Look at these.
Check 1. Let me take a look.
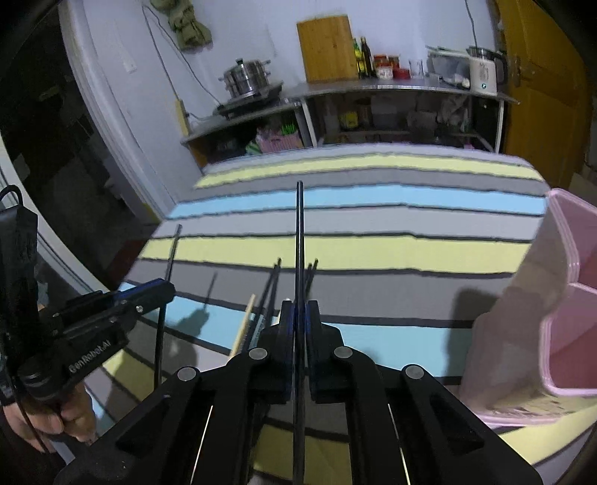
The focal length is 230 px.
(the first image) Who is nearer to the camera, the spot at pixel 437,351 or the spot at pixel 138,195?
the spot at pixel 437,351
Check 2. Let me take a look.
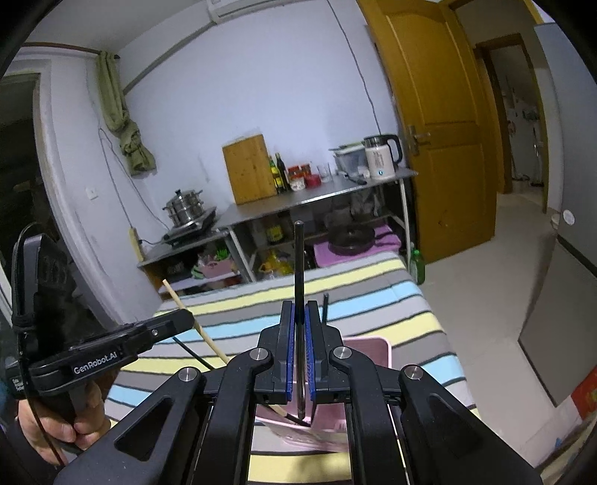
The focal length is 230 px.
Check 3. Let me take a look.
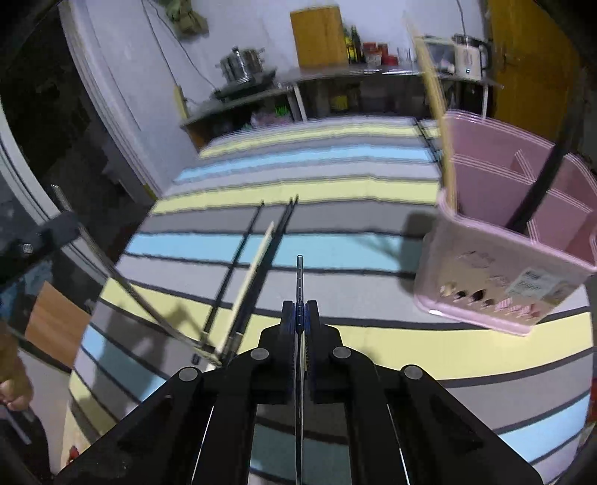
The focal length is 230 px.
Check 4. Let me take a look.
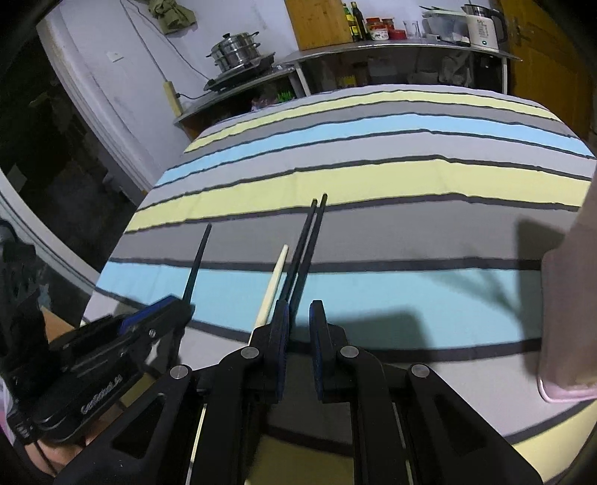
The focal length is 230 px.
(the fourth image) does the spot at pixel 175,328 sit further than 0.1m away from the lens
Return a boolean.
true
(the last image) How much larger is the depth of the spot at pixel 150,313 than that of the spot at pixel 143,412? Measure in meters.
0.090m
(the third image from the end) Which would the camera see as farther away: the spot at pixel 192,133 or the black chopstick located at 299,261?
the spot at pixel 192,133
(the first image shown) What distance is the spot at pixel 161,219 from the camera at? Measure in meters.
1.239m
